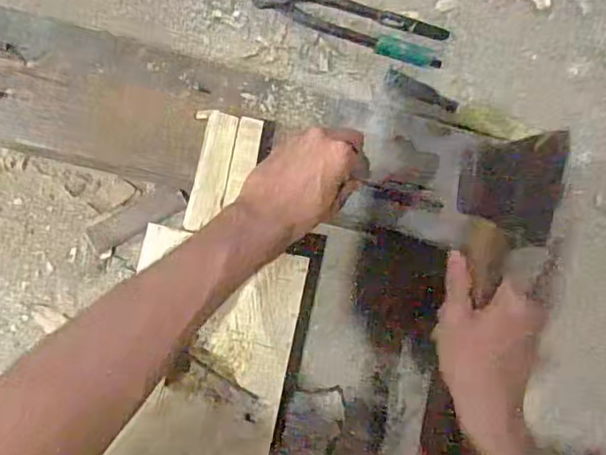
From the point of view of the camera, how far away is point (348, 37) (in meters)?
0.607

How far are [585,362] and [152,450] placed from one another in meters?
0.484

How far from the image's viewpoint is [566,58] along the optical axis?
665 millimetres

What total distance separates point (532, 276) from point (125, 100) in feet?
1.580

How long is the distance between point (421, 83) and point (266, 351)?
0.338 metres

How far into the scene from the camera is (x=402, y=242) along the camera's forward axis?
1.912ft

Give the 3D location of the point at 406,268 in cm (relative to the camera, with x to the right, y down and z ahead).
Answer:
(10.7, 4.2, 58.6)

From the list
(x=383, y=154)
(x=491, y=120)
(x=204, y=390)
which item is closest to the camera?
(x=204, y=390)

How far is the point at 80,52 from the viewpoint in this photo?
48.8 centimetres

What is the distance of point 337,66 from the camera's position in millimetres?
604

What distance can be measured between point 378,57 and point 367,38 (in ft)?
0.078

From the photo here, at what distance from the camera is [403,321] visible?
0.592 metres

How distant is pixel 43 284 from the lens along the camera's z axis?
1.776 feet

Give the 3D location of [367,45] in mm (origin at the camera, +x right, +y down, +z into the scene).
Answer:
(69, -196, 609)

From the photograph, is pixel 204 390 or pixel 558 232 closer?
pixel 204 390

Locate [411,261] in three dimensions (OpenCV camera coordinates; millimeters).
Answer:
(112, 35, 584)

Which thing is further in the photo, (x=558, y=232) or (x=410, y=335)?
(x=558, y=232)

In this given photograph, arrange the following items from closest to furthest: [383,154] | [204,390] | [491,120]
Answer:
[204,390] < [383,154] < [491,120]

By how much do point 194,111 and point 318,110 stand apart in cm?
11.4

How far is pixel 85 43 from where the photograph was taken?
48.7 cm

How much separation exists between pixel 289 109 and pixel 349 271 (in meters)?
0.182

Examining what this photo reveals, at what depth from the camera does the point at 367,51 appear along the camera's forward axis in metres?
0.609
